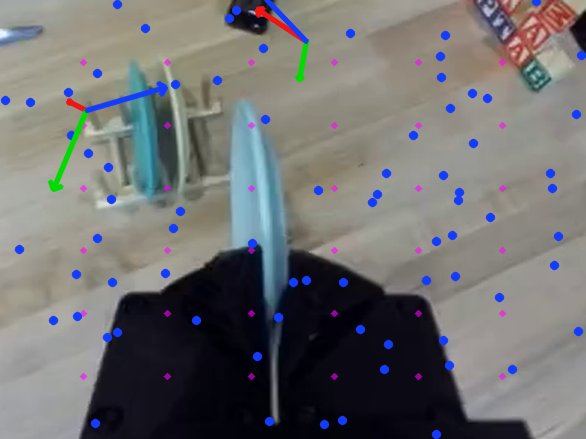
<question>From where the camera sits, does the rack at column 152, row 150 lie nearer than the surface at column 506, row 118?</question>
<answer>Yep.</answer>
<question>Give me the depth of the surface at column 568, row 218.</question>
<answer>About 55.1 centimeters.</answer>
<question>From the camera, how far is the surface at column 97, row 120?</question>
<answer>About 48.6 centimeters.</answer>
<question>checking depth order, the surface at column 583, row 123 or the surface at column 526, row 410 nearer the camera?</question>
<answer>The surface at column 526, row 410.</answer>
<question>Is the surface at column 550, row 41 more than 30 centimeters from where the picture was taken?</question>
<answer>Yep.</answer>
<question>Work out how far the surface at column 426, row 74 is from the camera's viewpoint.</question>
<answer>About 57.3 centimeters.</answer>
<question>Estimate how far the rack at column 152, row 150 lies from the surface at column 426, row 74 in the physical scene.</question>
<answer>About 30.8 centimeters.</answer>
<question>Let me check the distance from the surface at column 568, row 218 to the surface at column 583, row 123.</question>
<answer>About 10.7 centimeters.</answer>
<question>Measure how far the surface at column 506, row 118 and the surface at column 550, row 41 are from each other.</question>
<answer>About 8.1 centimeters.</answer>
